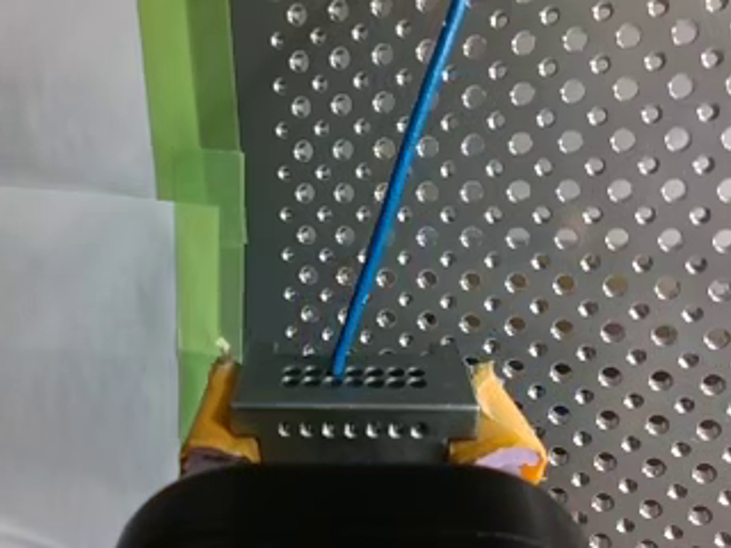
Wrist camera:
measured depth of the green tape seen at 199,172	35 cm
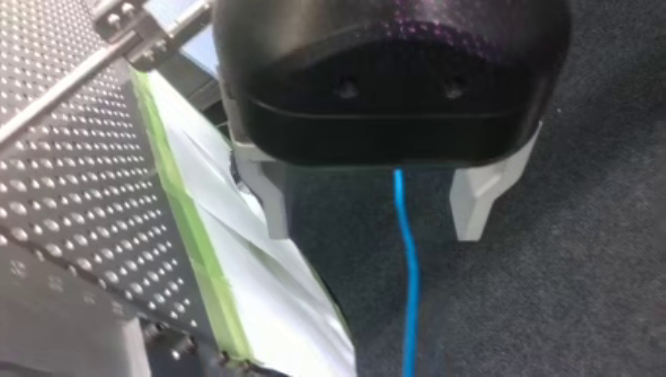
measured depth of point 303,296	70 cm
